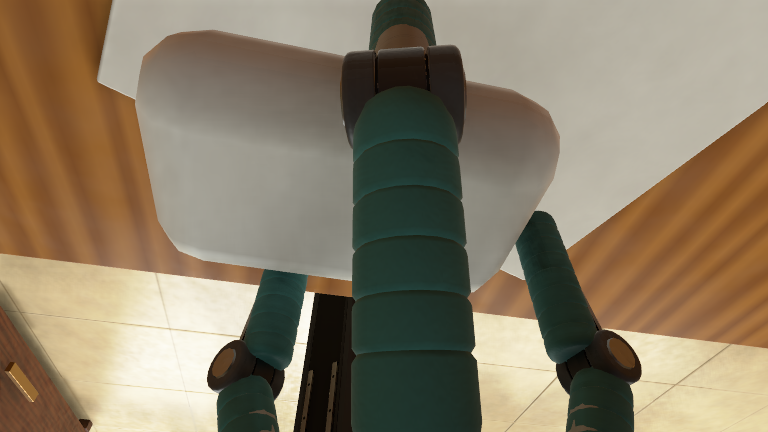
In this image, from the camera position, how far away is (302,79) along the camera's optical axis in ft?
0.305

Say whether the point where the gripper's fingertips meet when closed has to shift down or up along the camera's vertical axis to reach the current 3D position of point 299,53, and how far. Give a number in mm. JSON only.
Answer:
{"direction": "up", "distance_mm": 27}

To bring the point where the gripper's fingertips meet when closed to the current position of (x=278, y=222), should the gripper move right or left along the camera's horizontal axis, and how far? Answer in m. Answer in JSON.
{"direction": "left", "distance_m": 0.033}

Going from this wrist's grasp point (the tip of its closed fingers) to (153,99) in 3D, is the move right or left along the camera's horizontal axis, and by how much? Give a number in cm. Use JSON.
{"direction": "left", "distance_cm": 5.4}

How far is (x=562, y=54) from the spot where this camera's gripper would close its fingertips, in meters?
0.129

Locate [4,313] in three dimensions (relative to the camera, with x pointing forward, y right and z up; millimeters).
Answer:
(1794, -1501, -386)

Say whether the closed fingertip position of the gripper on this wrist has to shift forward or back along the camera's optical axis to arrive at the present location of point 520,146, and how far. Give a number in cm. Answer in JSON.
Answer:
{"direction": "back", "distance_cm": 3.4}

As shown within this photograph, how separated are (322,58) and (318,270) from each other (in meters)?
0.056

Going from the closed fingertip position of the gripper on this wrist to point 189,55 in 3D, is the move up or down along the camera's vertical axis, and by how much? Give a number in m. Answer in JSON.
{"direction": "up", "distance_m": 0.024}

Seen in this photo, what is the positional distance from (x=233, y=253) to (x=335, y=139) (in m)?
0.046

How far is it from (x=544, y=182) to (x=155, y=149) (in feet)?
0.288

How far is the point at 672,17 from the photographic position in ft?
0.654

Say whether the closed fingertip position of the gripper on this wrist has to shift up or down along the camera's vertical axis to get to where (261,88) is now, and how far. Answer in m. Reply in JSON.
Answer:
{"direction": "up", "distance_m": 0.018}

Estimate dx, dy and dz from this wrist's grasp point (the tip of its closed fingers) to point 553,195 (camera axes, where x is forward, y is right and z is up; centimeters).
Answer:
(13.9, 9.4, 0.5)

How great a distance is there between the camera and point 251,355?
118mm

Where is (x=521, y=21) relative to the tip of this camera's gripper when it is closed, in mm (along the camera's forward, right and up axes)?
(69, 54, 79)

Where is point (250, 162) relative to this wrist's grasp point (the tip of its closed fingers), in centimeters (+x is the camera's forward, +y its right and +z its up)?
(-3.4, -3.6, 0.4)

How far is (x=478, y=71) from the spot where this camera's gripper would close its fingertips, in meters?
0.112

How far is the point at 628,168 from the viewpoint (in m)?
0.257

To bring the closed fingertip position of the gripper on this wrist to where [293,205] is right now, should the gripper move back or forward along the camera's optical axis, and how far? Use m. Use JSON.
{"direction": "back", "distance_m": 0.026}
